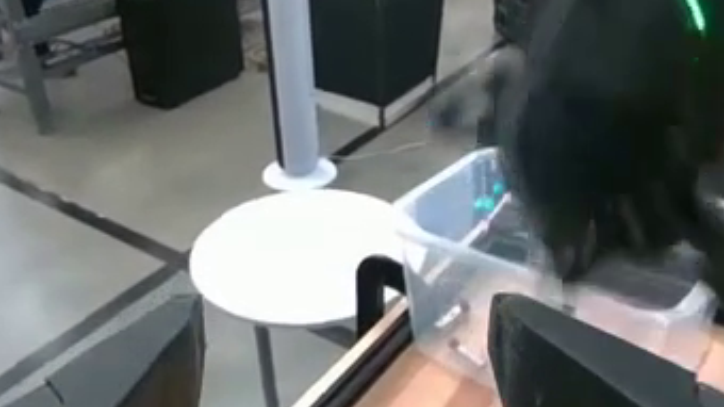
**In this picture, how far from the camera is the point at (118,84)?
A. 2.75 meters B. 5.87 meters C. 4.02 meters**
C.

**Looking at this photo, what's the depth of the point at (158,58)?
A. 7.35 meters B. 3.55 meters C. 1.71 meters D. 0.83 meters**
B.

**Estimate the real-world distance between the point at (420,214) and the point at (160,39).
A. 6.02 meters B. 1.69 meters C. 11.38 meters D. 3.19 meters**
D.

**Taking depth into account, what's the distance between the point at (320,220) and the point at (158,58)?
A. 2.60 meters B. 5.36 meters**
A.

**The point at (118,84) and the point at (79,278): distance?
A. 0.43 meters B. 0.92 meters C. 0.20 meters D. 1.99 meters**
D.

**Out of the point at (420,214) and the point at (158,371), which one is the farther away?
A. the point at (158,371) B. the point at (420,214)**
B.

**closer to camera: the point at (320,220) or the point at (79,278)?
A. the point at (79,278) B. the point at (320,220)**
B.

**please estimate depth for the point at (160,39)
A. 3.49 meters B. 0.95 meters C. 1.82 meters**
A.

